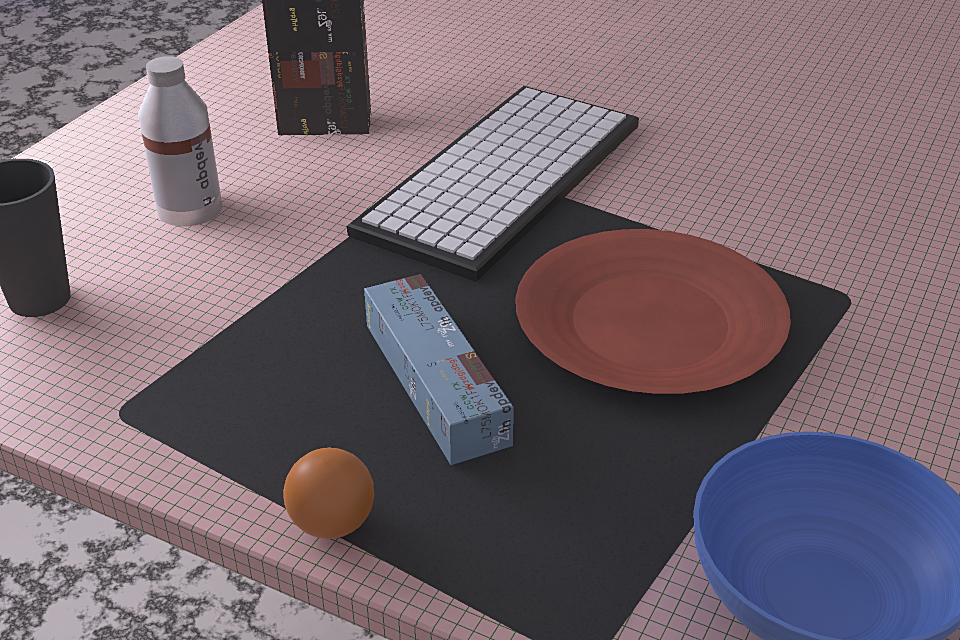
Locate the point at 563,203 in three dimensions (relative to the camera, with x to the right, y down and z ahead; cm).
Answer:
(7.4, -10.4, 109.4)

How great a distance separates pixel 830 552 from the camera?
0.765 m

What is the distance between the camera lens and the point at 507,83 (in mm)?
1280

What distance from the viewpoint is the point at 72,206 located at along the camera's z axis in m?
1.095

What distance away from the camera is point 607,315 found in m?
0.958

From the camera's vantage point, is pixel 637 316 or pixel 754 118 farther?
pixel 754 118

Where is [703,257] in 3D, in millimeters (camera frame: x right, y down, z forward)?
(182, -51, 1002)

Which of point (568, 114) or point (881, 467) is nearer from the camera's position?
point (881, 467)

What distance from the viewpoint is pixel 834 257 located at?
1.026m

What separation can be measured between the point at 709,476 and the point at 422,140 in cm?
55.5

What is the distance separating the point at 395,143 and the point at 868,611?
64.8 centimetres

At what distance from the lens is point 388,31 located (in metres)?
1.383

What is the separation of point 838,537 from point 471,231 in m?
0.406

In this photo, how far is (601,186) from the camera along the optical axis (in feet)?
3.667

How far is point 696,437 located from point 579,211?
0.976 feet

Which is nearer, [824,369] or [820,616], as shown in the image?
[820,616]

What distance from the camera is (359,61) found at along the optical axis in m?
1.148
